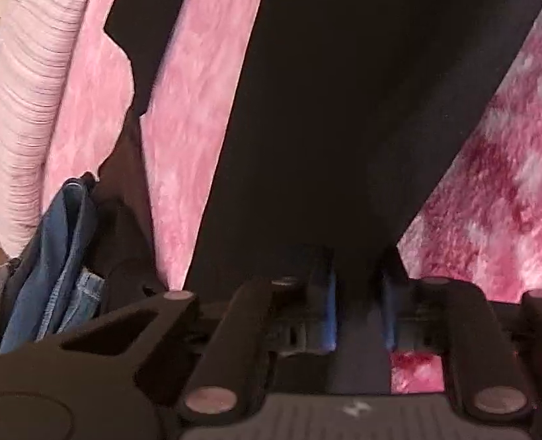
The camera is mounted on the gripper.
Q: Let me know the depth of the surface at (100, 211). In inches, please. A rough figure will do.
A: 19 in
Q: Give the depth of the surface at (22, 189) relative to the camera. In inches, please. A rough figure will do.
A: 39 in
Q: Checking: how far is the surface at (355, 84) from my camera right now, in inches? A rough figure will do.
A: 7 in
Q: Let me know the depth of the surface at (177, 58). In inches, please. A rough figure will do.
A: 16 in
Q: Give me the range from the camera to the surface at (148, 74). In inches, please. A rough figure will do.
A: 18 in
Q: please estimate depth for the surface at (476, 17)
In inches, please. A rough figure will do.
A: 5 in
